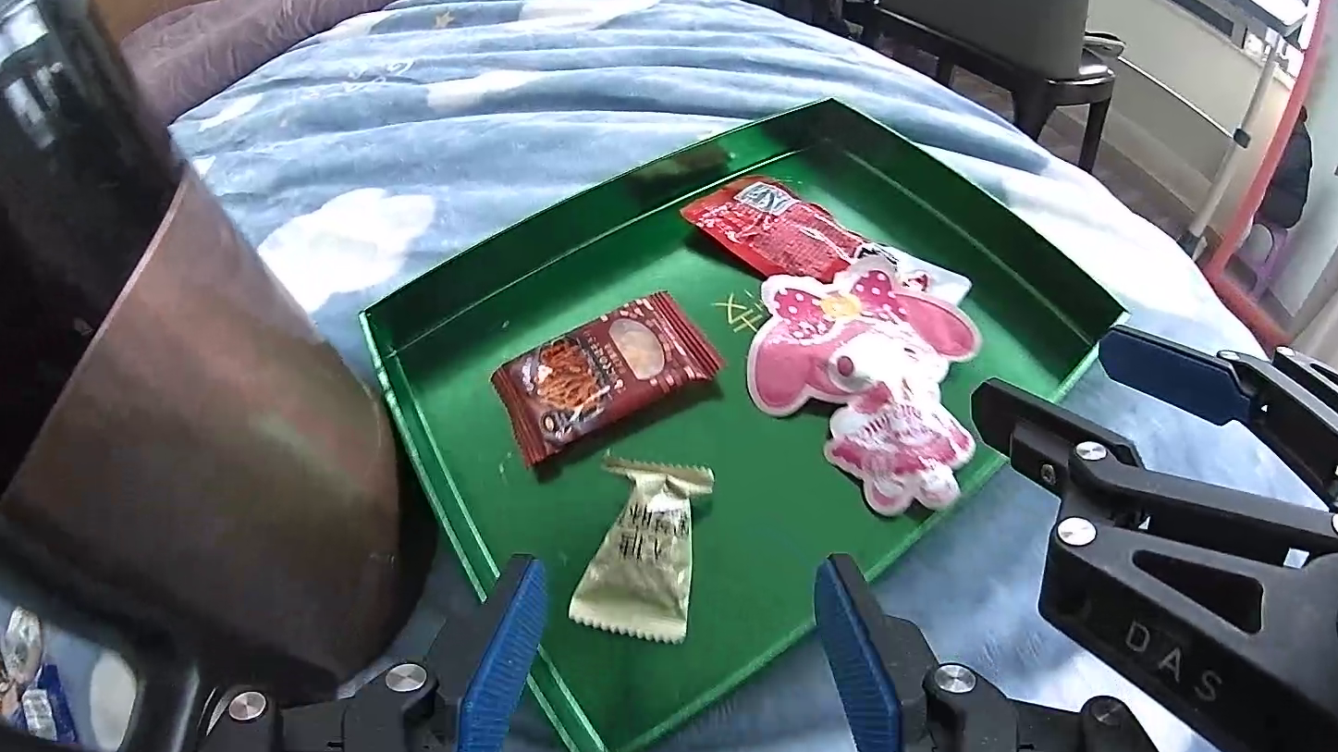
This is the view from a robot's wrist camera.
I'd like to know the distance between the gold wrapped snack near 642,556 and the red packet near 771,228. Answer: Roughly 17.8 cm.
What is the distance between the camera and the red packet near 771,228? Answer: Roughly 27.4 cm.
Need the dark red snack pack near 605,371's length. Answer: Roughly 8.8 cm.
